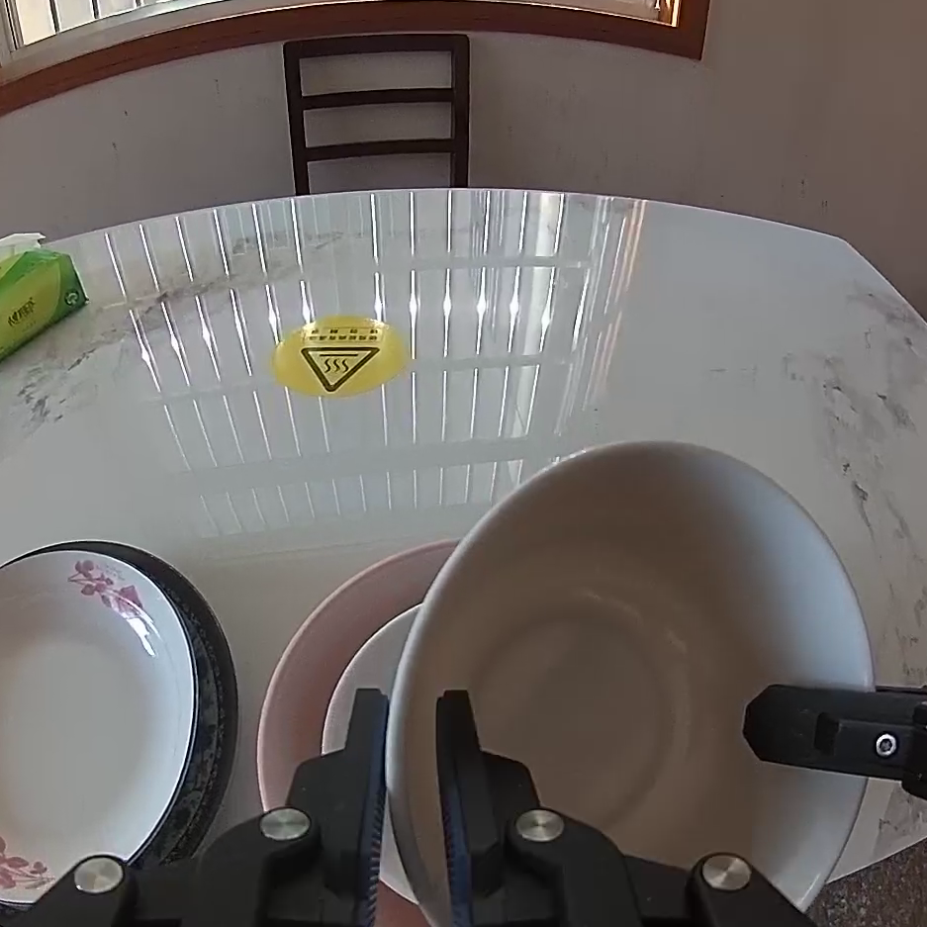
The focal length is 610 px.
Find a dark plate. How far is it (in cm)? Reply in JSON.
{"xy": [218, 653], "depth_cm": 25.1}
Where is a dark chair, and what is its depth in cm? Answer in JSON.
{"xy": [379, 98], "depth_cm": 92.7}
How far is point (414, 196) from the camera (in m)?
0.605
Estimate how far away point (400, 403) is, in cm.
38.9
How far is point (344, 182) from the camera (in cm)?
106.5
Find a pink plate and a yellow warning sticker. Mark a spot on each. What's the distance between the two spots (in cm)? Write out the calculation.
Pink plate: at (322, 643), depth ≈ 20.3 cm
Yellow warning sticker: at (338, 358), depth ≈ 42.0 cm
Difference across the image ≈ 16.8 cm
Depth difference = 42.0 - 20.3 = 21.7 cm
Straight-line distance = √(difference across the image² + depth difference²) = √(16.8² + 21.7²) = 27.4 cm
